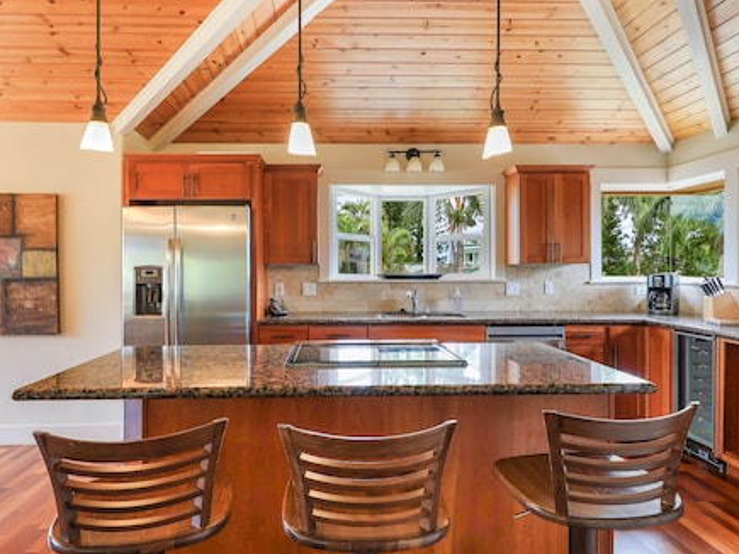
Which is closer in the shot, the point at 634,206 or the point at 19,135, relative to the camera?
the point at 19,135

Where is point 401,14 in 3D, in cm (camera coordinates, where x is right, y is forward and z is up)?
(21, 340, 169)

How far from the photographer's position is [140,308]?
371 centimetres

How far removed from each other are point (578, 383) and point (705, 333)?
213 cm

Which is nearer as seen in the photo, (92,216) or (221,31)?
(221,31)

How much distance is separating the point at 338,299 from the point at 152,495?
3140 mm

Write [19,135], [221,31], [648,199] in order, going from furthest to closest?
[648,199], [19,135], [221,31]

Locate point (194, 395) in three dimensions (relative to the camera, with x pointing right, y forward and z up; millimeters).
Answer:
(-548, 1656, -369)

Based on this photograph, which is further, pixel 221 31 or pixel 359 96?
pixel 359 96

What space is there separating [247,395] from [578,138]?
4.00 m

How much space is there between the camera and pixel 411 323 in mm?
3914

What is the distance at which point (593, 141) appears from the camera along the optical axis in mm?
4623

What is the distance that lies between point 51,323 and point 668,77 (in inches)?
190

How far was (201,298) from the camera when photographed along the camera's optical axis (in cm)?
374

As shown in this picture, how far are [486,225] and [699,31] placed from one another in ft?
6.61

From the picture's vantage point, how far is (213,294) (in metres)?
3.75

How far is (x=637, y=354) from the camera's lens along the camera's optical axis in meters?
3.96

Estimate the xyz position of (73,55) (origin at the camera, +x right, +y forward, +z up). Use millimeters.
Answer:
(-1845, 3289, 1384)

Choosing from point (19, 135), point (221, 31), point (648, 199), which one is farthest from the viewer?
point (648, 199)

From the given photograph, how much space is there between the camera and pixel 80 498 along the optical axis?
1.34 metres

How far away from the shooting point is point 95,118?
2.18 m

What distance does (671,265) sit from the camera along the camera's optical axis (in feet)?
15.3

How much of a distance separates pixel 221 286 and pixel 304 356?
1.74 meters
